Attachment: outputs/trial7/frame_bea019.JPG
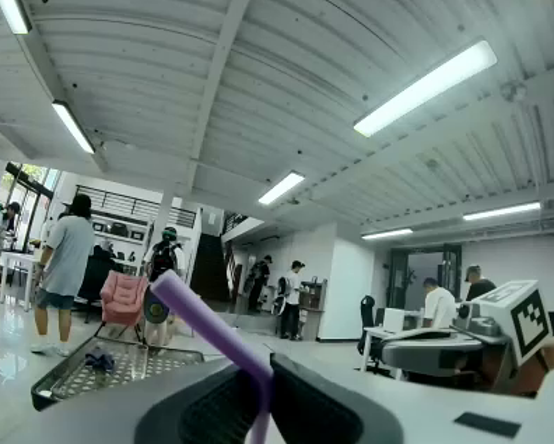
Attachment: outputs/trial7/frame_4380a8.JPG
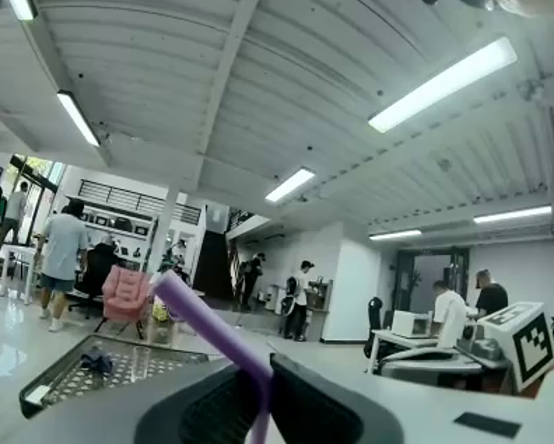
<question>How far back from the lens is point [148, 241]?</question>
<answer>about 3.50 metres</answer>
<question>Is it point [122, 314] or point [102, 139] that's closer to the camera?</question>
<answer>point [122, 314]</answer>
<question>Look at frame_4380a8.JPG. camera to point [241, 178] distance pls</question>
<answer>about 3.91 metres</answer>
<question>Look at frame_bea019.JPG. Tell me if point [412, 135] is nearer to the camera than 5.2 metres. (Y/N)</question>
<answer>Y</answer>
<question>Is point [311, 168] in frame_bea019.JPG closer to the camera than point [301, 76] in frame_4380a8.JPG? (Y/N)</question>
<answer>N</answer>
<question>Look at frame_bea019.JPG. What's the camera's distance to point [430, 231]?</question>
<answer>about 4.21 metres</answer>
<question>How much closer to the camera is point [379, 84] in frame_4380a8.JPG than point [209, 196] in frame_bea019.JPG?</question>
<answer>2.93 metres</answer>
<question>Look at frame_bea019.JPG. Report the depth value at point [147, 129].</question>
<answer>about 2.60 metres</answer>
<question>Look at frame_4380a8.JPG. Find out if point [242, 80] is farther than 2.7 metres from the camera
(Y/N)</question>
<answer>N</answer>
